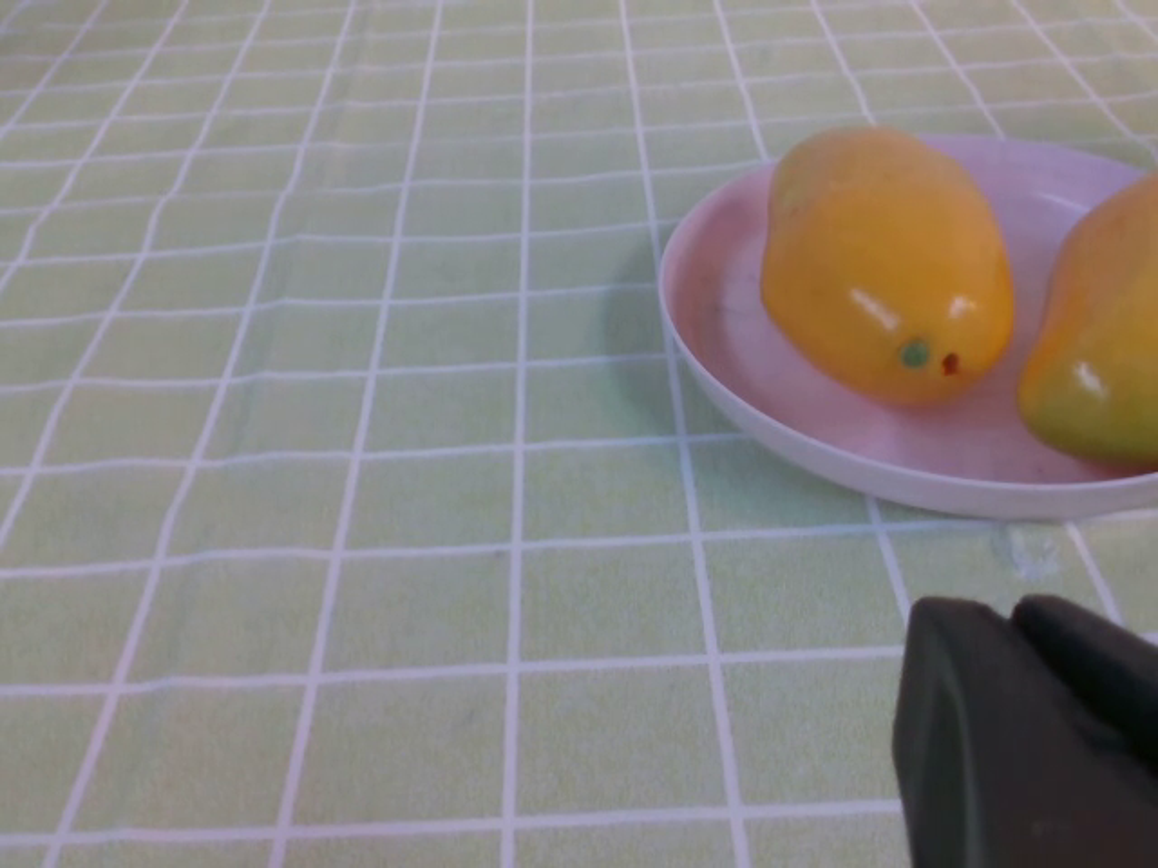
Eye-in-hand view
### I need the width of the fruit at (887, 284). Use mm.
66 millimetres.

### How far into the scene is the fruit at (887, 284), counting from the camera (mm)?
286 millimetres.

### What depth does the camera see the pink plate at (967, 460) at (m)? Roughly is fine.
0.31 metres.

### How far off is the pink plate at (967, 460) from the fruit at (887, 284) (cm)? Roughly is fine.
6 centimetres.

